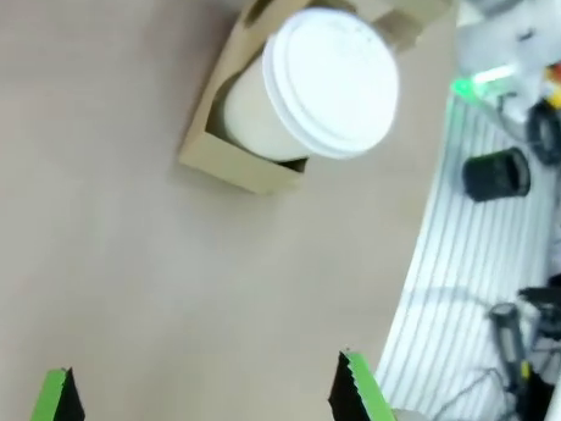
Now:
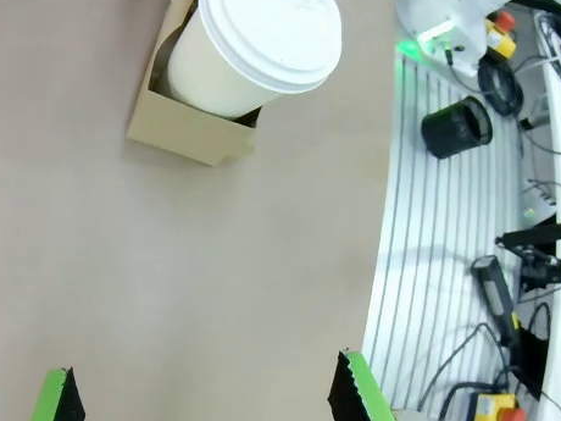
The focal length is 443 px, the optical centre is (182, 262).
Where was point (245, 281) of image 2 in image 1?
[271, 307]
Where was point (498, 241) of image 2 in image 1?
[520, 292]
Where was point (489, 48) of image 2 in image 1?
[541, 97]
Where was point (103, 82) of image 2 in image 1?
[161, 100]
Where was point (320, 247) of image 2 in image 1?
[345, 283]
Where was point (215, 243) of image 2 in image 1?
[248, 269]
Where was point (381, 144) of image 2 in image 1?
[419, 189]
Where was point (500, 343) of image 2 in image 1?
[507, 389]
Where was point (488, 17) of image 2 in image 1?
[546, 67]
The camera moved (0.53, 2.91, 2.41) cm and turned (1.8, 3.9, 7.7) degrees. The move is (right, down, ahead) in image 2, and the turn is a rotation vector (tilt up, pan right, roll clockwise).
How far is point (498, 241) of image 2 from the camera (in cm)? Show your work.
Same point in image 1: (520, 292)
Lens distortion: too large to triangulate
Estimated depth ≈ 55.0 cm
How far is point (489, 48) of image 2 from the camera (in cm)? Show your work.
Same point in image 1: (541, 97)
Lens distortion: too large to triangulate
Estimated depth ≈ 65.5 cm
